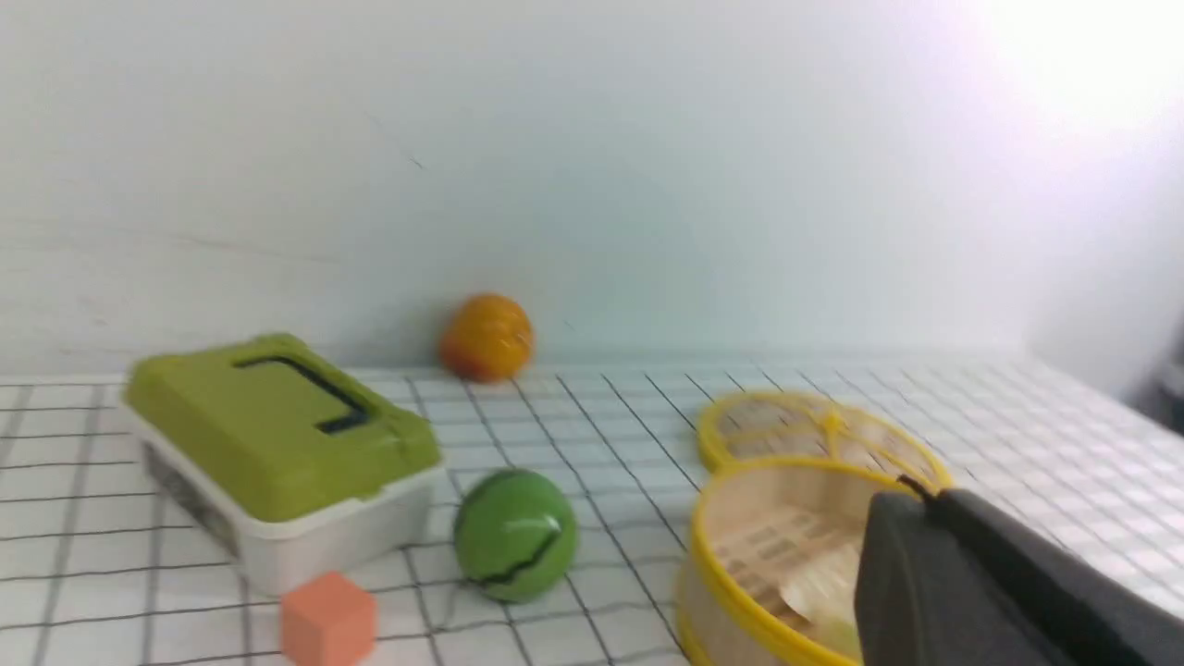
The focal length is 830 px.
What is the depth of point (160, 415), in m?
0.478
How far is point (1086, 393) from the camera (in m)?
1.020
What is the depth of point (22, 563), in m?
0.464
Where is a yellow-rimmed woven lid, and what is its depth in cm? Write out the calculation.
Pixel: (758, 424)
Edge pixels: (698, 427), (923, 445)
Apparent size = √((923 - 698)² + (445 - 427)²) = 226 px
Real size ≈ 20.6 cm
Depth = focal length · real size / apparent size = 830 · 20.6 / 226 = 75.7 cm
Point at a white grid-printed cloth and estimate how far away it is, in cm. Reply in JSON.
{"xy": [125, 595], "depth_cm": 45.8}
